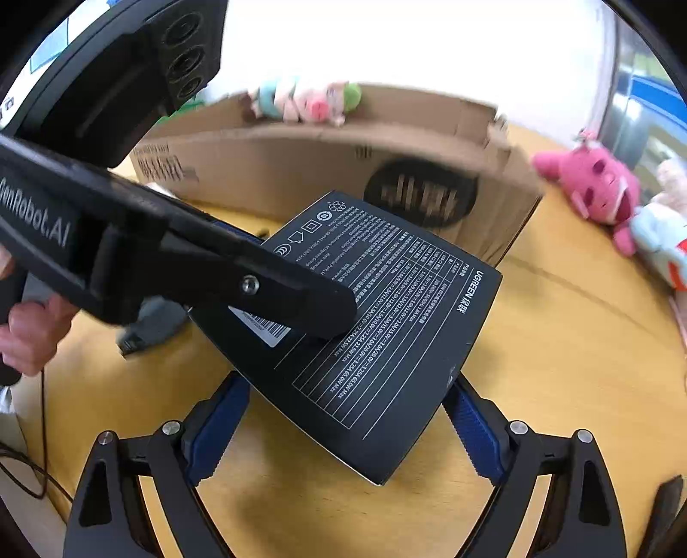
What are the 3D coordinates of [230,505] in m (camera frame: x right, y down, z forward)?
(-0.058, 0.106, 0.095)

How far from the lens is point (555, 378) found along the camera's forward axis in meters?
0.131

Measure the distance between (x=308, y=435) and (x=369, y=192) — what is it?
150 millimetres

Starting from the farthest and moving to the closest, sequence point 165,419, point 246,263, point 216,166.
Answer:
point 216,166 > point 165,419 > point 246,263

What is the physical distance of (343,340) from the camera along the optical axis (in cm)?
9.5

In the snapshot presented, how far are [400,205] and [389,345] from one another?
11.1cm

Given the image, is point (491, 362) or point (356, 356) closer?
point (356, 356)

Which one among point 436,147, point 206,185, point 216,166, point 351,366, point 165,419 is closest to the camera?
point 351,366

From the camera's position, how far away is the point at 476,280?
4.22 inches

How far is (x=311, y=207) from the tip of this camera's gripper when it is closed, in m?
0.085

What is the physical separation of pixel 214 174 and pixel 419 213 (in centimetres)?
18.9

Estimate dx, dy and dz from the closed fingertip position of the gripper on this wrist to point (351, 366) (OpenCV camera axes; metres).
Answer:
(0.002, -0.013, -0.039)

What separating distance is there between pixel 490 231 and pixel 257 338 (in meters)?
0.154

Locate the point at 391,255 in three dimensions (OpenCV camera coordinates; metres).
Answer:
(0.021, -0.019, 0.114)

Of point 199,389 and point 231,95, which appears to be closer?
point 199,389

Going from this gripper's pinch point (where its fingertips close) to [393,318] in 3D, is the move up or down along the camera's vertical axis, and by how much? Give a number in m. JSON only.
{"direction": "up", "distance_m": 0.029}

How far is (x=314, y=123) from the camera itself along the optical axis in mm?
388

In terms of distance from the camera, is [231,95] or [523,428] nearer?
[523,428]

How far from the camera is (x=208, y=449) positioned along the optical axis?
6.7cm

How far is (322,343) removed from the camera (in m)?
0.094

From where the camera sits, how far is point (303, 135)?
5.84 inches

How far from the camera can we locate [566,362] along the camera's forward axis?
137 mm

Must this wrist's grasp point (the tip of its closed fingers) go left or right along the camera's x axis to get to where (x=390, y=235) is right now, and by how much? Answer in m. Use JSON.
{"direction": "right", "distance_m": 0.021}

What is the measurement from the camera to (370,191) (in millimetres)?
168

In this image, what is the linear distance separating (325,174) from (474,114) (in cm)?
36.3

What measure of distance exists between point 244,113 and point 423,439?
0.542 meters

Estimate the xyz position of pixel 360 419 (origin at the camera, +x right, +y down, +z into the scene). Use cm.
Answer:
(0.6, 4.0, 8.1)
